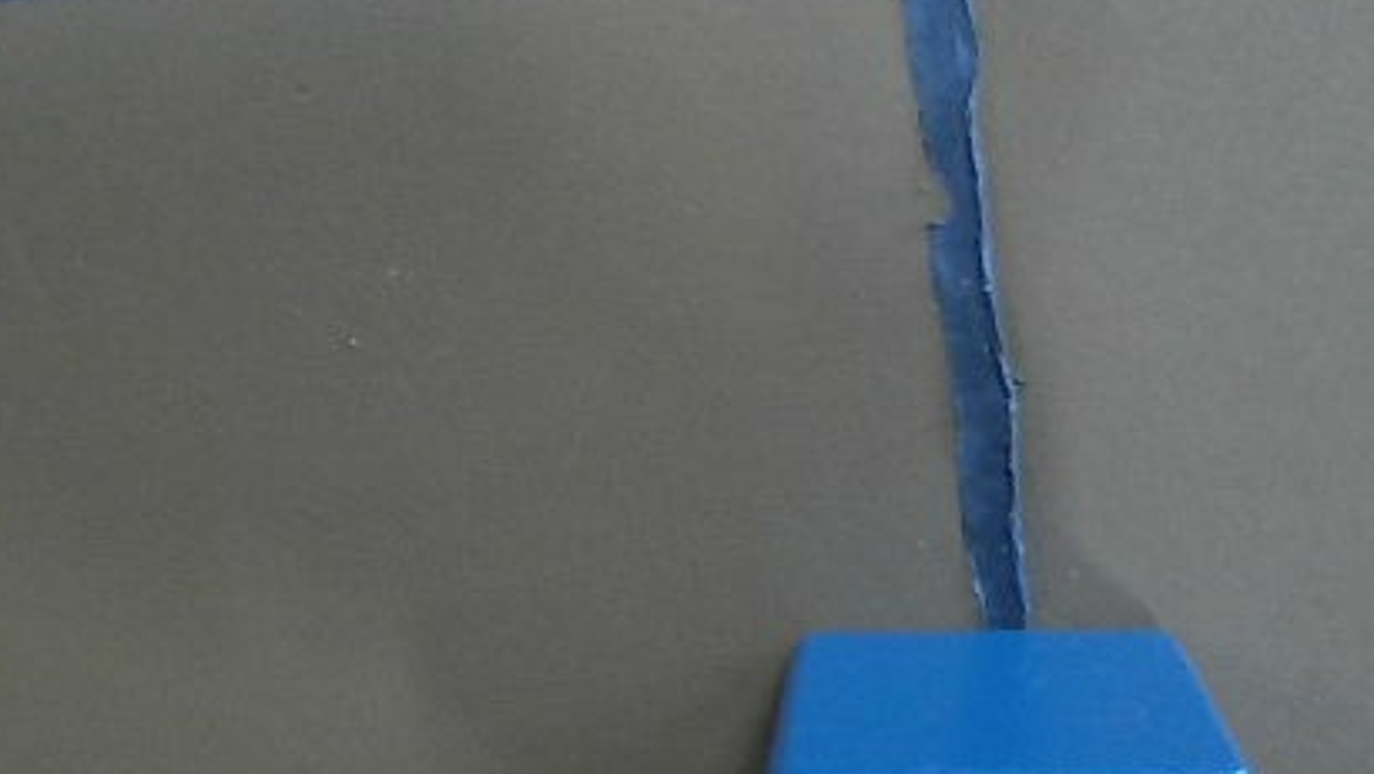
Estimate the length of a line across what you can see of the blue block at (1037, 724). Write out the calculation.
Physical size ≈ 4.9 cm
Endpoints: (779, 734), (1221, 718)
Size in the image = √((1221 - 779)² + (734 - 718)²) = 442 px
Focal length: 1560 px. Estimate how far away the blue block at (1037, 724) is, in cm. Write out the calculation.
Depth = focal length · physical size / size in the image = 1560 · 4.9 / 442 = 17.3 cm
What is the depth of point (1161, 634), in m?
0.200
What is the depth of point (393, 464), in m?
0.203
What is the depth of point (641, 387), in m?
0.204
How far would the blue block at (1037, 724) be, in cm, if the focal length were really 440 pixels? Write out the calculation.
Depth = focal length · physical size / size in the image = 440 · 4.9 / 442 = 4.9 cm
